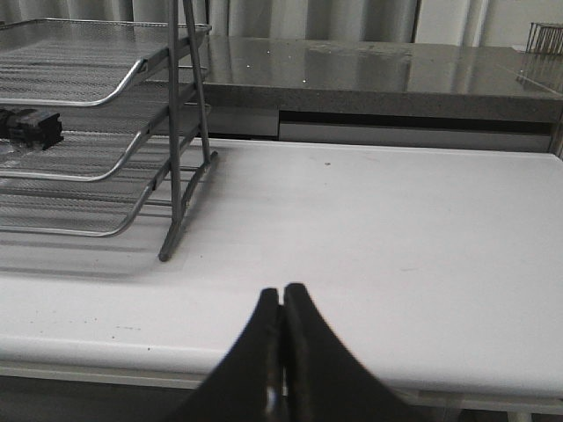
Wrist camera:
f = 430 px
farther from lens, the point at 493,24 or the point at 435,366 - the point at 493,24
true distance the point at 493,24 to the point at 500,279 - 96.5 centimetres
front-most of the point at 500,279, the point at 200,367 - the point at 200,367
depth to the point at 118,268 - 41.9 centimetres
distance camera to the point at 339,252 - 44.7 centimetres
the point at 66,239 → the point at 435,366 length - 38.0 centimetres
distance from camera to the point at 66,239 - 46.1 centimetres
